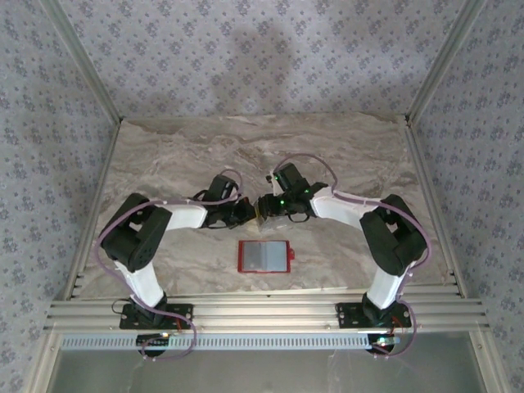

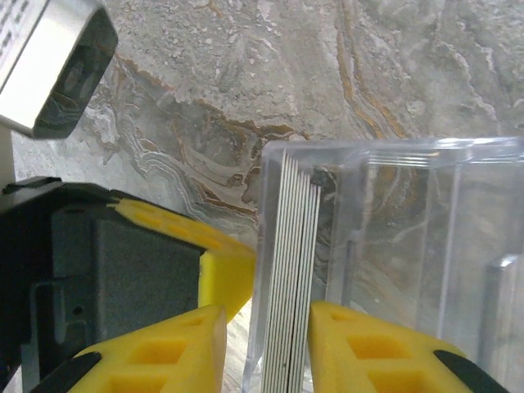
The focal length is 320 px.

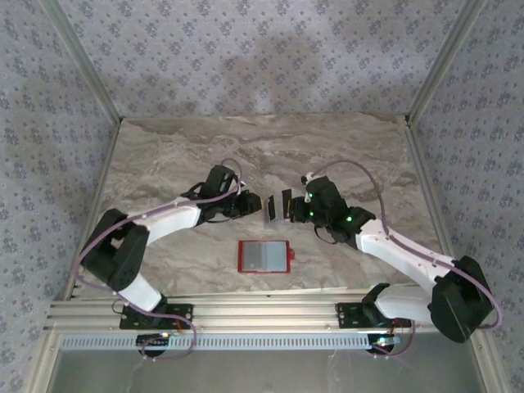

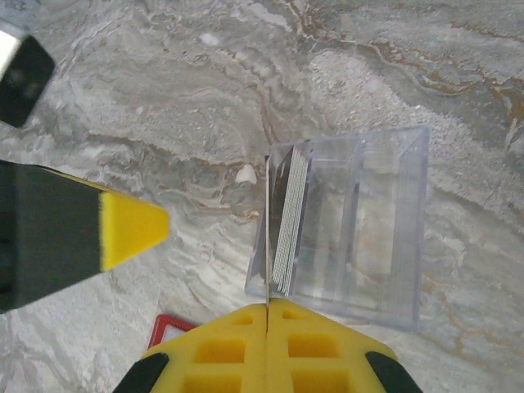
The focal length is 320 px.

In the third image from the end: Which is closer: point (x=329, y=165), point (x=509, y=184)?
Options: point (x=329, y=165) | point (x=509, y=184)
point (x=509, y=184)
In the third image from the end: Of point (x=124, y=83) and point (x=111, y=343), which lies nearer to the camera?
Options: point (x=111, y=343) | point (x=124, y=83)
point (x=111, y=343)
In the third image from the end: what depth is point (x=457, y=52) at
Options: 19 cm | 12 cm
12 cm
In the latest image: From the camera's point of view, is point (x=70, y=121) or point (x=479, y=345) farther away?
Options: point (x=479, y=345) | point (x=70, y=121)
point (x=70, y=121)
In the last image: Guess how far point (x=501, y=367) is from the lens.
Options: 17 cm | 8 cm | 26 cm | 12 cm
17 cm
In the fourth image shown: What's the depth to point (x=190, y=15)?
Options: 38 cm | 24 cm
38 cm
